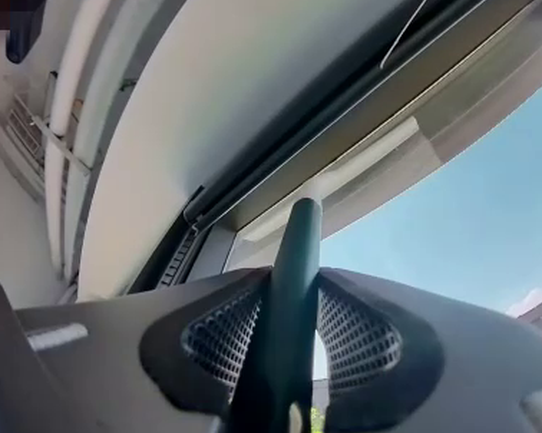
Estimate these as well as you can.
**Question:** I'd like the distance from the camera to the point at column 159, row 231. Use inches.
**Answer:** 25.1 inches

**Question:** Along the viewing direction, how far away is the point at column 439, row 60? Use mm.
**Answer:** 148 millimeters

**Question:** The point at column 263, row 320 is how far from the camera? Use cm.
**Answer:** 10.4 centimeters

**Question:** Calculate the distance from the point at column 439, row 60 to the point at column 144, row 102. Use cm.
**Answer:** 50.0 centimeters

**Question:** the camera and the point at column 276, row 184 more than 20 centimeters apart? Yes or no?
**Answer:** yes

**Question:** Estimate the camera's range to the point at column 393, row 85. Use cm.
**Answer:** 17.1 centimeters

